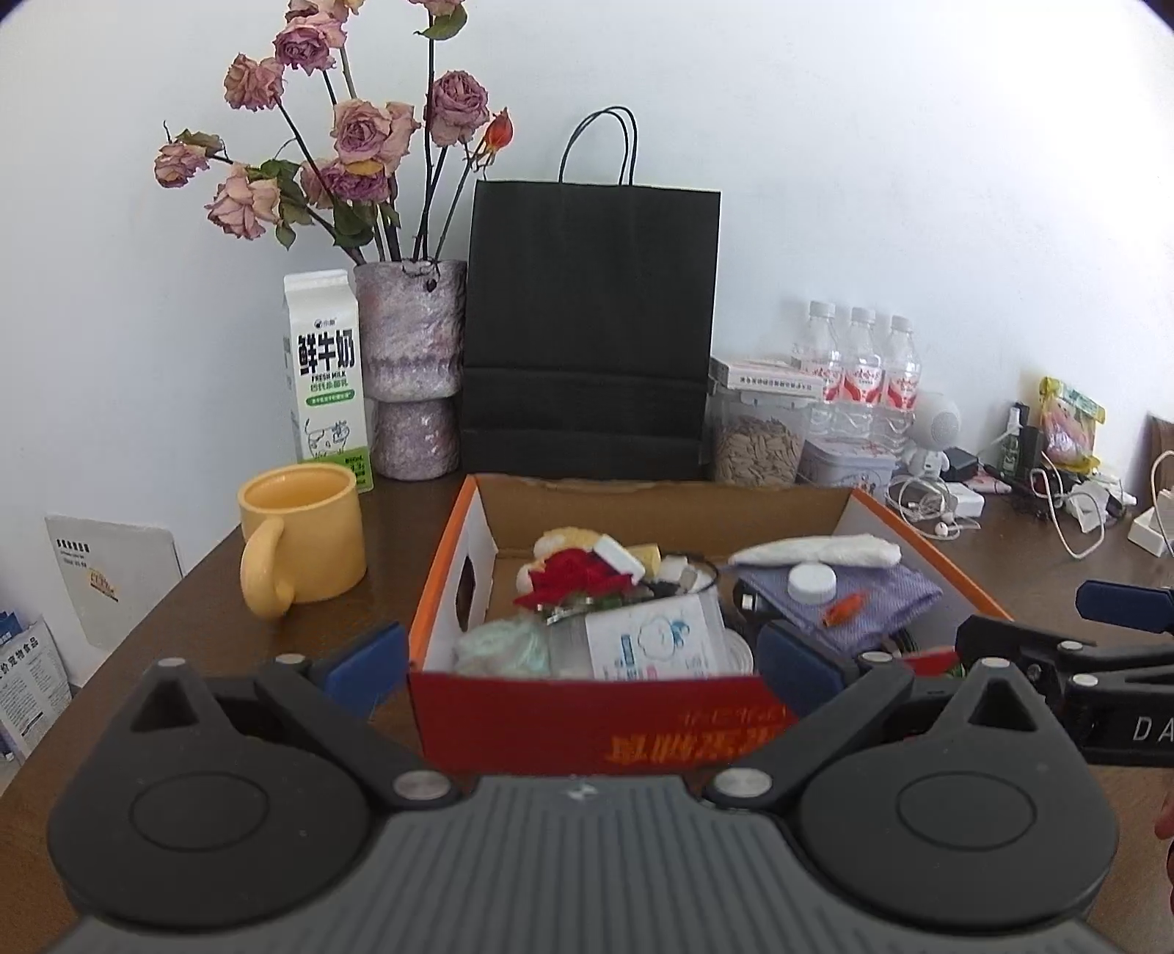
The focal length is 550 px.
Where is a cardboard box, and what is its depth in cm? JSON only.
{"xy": [511, 726], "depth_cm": 22.2}
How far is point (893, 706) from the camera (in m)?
0.075
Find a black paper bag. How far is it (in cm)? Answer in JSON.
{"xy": [588, 306], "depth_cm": 53.2}
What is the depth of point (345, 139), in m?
0.368
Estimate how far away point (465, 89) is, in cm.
38.4
